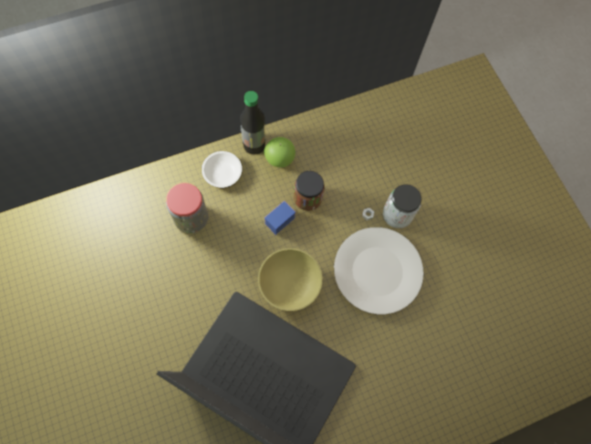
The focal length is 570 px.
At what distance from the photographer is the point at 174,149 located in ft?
6.565

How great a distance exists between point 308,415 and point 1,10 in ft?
7.035

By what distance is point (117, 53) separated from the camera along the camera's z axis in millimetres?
1472

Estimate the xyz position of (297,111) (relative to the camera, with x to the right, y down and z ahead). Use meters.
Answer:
(0.008, -0.401, 2.097)

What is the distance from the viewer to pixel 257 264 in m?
1.422

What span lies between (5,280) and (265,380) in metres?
0.668

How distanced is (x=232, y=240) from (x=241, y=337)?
0.245 metres

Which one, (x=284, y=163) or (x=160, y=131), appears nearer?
(x=284, y=163)

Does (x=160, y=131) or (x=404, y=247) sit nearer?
(x=404, y=247)

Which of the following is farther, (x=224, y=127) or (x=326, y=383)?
(x=224, y=127)

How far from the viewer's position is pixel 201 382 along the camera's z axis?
1.307 metres

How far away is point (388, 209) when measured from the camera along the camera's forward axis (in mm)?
1418

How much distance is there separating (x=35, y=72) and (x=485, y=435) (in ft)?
4.510

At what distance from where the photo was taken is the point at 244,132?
1433 millimetres

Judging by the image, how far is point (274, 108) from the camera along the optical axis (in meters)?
2.012

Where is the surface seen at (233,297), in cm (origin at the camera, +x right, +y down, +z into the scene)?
(-15.0, 18.0, 137.9)

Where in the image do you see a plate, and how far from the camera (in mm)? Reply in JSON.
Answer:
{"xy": [378, 270], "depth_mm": 1423}

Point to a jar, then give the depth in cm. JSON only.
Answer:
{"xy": [402, 206], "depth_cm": 136.7}

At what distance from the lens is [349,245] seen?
143.2 centimetres

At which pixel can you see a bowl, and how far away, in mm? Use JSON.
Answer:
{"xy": [222, 169], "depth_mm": 1506}
